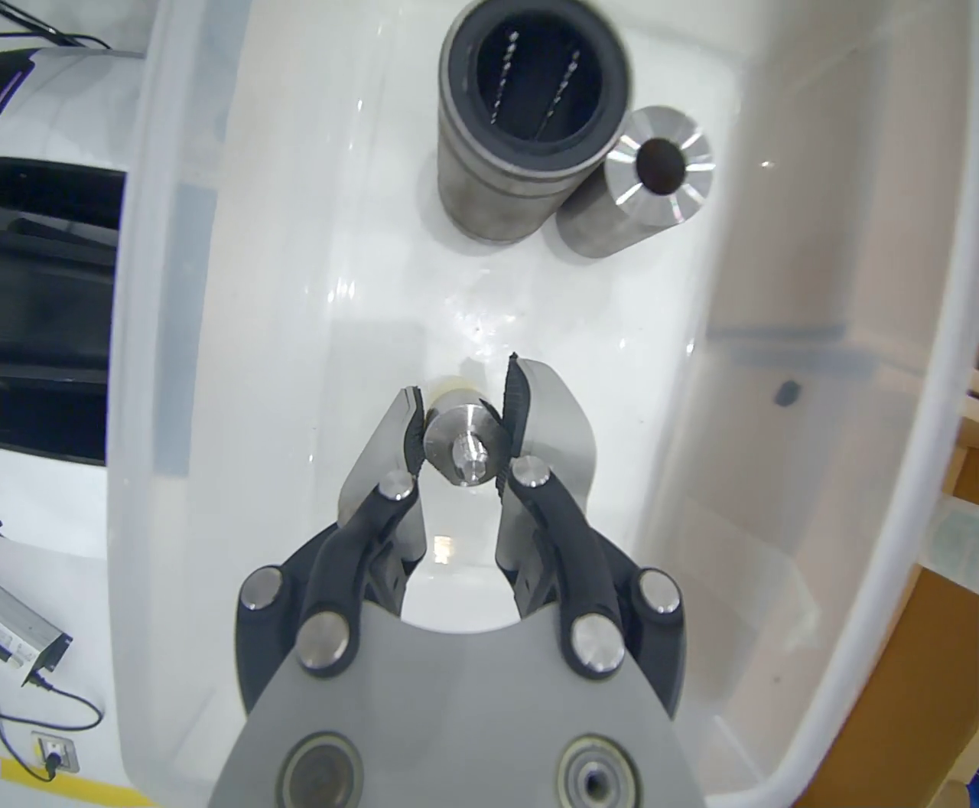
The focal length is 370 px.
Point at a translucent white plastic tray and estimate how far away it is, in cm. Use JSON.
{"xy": [297, 276], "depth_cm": 15.6}
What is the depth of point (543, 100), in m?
0.11
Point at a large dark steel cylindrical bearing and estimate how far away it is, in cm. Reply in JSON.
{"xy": [535, 79], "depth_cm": 10.5}
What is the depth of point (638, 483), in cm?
18.6
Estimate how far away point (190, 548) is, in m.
0.17
